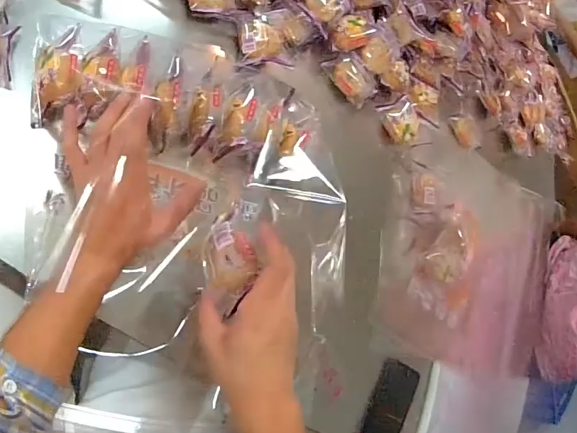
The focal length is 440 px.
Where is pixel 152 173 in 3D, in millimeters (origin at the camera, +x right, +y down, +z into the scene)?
(-146, -48, 455)

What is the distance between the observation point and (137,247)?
37.8 centimetres

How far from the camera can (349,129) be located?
0.643m

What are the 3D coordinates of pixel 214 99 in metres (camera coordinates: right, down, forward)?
(-0.075, -0.125, 0.449)

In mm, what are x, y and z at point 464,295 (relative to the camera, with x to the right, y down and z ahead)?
(327, 134, 743)

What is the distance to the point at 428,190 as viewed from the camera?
0.671 metres

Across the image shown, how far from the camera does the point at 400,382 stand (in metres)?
0.621

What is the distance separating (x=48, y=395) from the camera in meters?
0.291

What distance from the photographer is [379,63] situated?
0.658 m

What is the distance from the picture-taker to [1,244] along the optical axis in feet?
1.134

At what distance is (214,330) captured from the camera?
35.8cm

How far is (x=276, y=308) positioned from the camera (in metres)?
0.338
